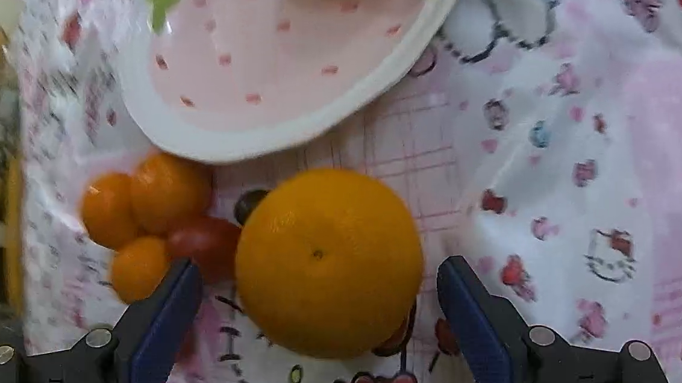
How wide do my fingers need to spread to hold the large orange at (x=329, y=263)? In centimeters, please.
~5.8 cm
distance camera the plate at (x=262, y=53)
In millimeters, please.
~183 mm
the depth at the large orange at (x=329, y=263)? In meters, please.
~0.101 m
